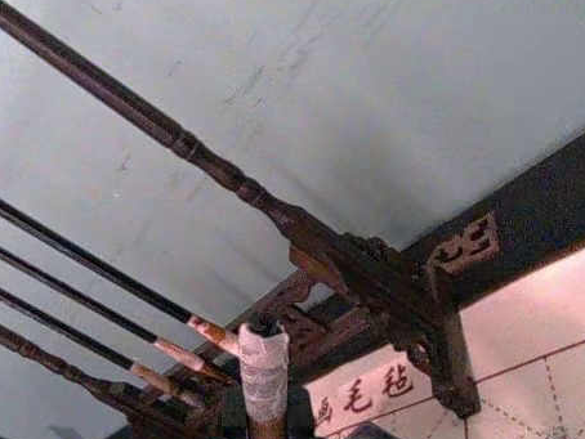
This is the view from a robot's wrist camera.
[INFO] the point at [175, 422] camera range: 0.408 m.
[INFO] the point at [184, 48] depth value: 0.329 m.
[INFO] the point at [215, 61] vs the point at [393, 215] closest: The point at [215, 61].
[INFO] depth of the point at [531, 361]: 0.266 m.
[INFO] 3D distance between the point at [367, 54] and the point at [539, 149]: 0.131 m.
[INFO] depth of the point at [367, 54]: 0.322 m.
[INFO] camera-to-point at [539, 149] distance: 0.350 m.
